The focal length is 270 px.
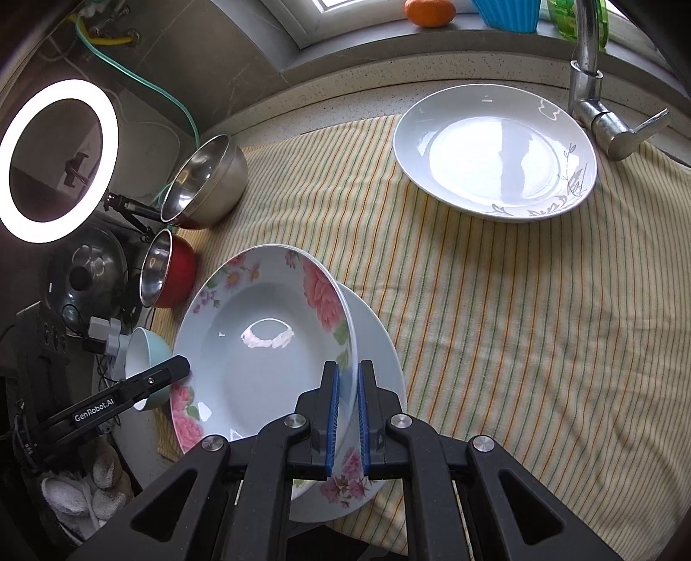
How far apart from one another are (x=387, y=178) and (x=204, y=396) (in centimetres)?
24.9

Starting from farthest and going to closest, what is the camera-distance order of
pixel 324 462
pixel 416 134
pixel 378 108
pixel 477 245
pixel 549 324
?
pixel 378 108 > pixel 416 134 > pixel 477 245 > pixel 549 324 > pixel 324 462

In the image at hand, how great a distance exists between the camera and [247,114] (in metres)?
0.433

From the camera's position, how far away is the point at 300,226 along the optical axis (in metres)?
0.253

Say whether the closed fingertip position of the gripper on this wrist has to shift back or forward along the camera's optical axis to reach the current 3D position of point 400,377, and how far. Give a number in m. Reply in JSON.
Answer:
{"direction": "forward", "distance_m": 0.021}

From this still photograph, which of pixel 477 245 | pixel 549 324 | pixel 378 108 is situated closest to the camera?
pixel 549 324

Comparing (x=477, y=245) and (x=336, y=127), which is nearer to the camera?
(x=477, y=245)

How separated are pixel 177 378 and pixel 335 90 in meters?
0.472

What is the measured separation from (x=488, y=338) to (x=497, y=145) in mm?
175

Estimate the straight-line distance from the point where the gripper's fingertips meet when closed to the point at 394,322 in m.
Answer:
0.071

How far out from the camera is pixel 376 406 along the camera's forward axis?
3.51 inches

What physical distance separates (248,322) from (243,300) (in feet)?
0.057

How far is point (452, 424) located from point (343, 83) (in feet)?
1.585

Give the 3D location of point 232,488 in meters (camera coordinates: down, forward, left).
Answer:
(0.058, 0.061, 0.035)

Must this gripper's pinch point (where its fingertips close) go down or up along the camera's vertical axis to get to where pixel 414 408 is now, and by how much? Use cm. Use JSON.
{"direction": "down", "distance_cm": 3.7}

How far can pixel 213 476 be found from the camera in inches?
2.06

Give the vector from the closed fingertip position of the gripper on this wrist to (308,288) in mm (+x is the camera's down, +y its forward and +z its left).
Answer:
(-44, 30, 24)

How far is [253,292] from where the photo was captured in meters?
0.192

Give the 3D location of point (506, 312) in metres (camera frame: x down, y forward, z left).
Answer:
(0.009, 0.157, -0.108)

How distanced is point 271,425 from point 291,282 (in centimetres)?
10.8

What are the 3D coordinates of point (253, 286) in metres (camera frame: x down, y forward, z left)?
(-0.010, 0.190, 0.069)

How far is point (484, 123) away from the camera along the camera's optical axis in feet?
0.644

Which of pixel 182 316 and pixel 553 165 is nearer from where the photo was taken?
pixel 553 165

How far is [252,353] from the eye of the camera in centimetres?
18.8

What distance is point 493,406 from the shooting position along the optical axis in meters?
0.145

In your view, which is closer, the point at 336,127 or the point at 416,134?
the point at 416,134

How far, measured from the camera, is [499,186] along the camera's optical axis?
17.6 cm
